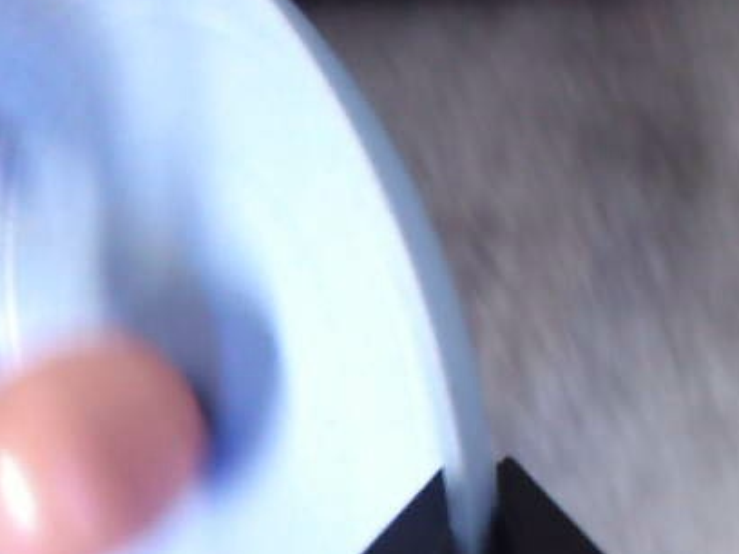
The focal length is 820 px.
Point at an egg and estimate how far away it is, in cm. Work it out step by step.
Position in the image: (86, 444)
Edges: (32, 366), (122, 546)
Apparent span = √((122 - 32)² + (546 - 366)²) = 201 px
Physical span ≈ 4.2 cm
Depth = focal length × physical span / apparent span = 820 × 4.2 / 201 = 17.1 cm
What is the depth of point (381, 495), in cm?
13.9
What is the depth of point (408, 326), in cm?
9.3
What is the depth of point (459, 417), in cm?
9.4
